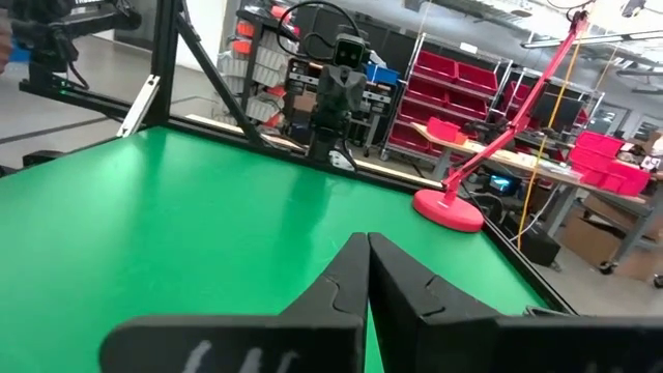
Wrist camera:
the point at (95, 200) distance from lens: 0.40 meters
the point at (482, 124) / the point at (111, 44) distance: 5.38 meters
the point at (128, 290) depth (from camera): 0.29 meters
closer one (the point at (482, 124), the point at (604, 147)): The point at (604, 147)
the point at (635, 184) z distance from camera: 2.31 meters
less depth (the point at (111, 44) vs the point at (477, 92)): The point at (477, 92)
